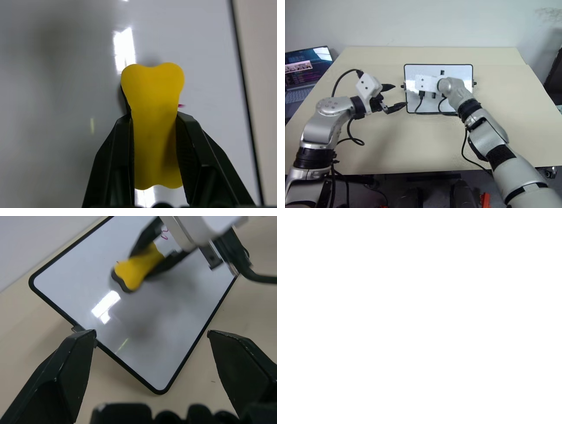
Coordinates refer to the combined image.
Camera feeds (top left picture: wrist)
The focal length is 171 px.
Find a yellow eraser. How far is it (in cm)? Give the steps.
Position in the image: (153, 125)
Edges: (151, 66), (157, 184)
Span in the image = √((157 − 151)² + (184 − 66)²) = 118 px
True span ≈ 6.3 cm
Depth = focal length × true span / span in the image = 171 × 6.3 / 118 = 9.1 cm
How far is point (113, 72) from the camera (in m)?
0.11
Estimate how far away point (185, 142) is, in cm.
7.5
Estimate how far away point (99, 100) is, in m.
0.11
